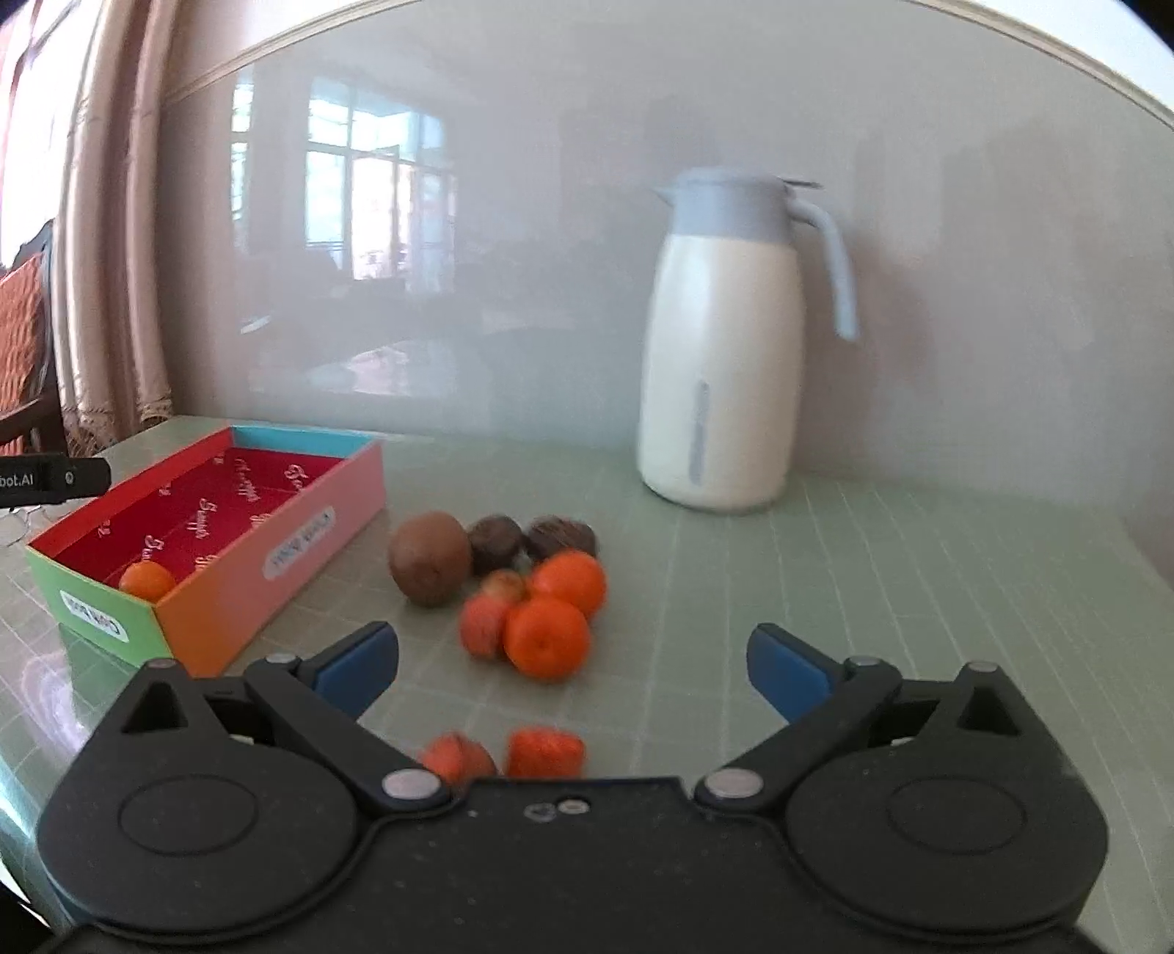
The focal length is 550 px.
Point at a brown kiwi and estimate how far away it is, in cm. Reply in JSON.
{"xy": [430, 555], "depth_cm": 28.9}
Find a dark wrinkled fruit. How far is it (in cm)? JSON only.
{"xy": [552, 534], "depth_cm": 33.5}
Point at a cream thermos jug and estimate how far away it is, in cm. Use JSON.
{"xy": [723, 346], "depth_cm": 37.5}
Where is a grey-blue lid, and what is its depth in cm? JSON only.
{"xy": [715, 203], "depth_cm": 34.9}
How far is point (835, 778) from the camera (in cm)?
5.5
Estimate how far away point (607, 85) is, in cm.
42.2
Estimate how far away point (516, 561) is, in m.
0.342
